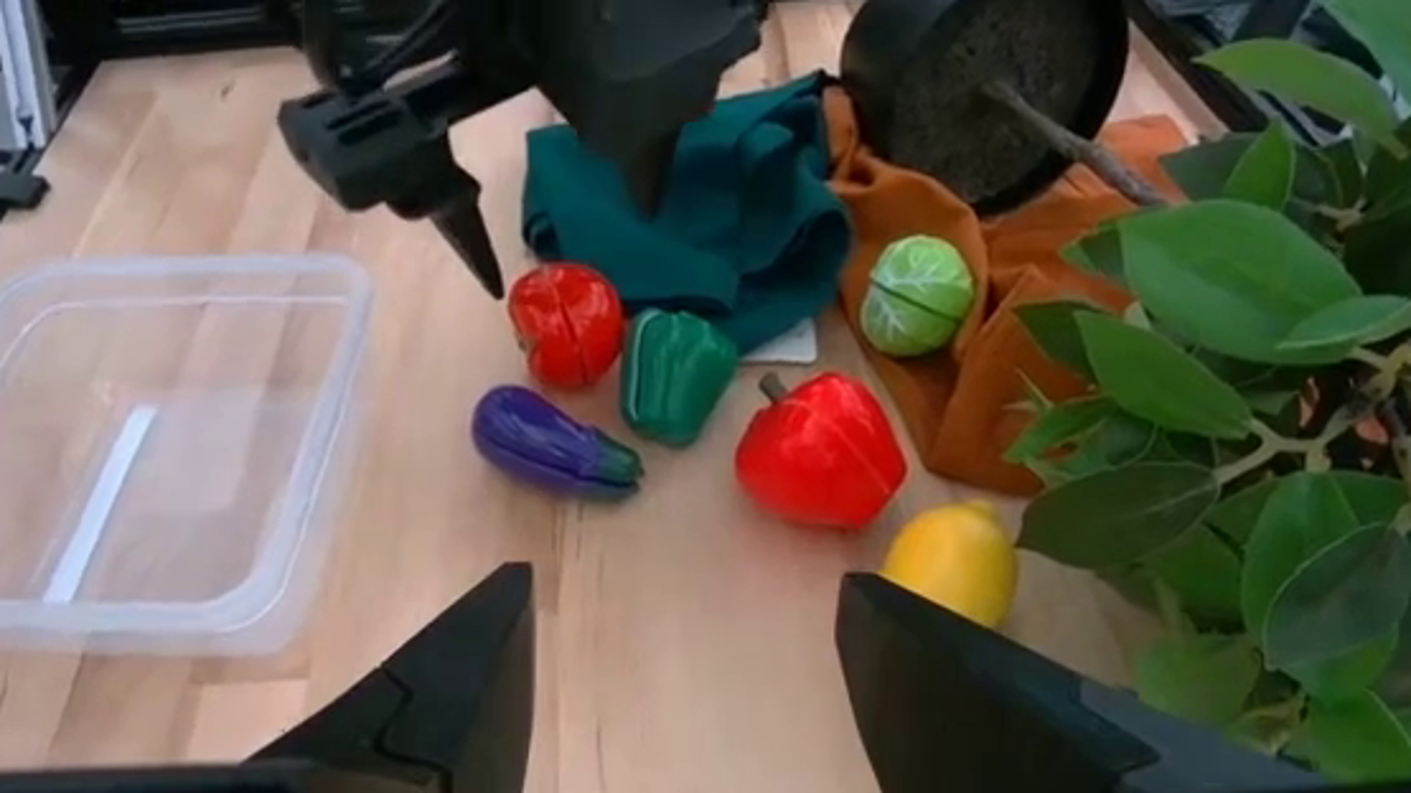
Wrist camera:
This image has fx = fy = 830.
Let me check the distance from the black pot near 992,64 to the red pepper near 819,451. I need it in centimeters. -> 24 cm.
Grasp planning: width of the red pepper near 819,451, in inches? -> 2 in.
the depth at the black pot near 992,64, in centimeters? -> 40 cm.
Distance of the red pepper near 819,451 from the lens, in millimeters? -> 304 mm.
